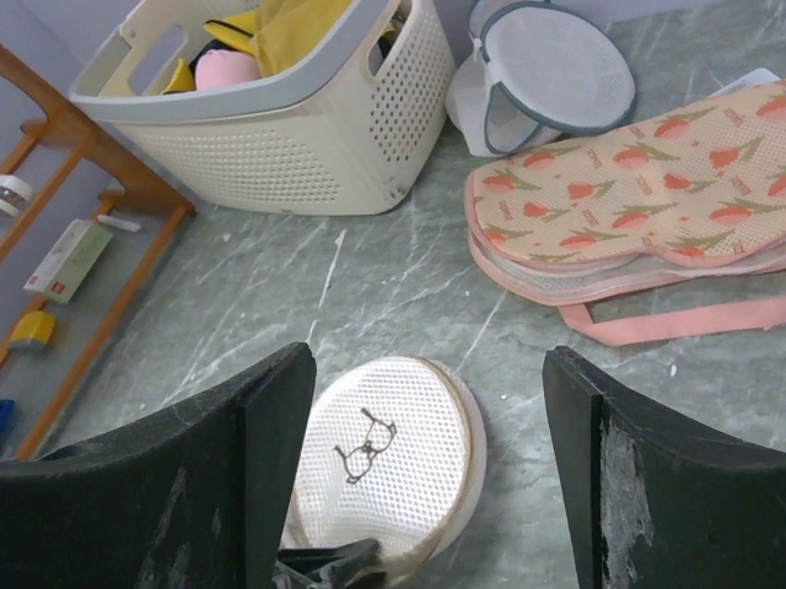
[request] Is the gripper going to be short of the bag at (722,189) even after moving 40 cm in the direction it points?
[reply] no
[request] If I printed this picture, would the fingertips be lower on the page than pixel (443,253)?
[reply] Yes.
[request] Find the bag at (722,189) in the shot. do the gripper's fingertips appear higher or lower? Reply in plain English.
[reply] The gripper's fingertips are lower in the shot.
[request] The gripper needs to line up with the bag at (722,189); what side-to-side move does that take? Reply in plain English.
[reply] I need to move sideways to line up with the bag at (722,189), and the move is 22.7 cm right.
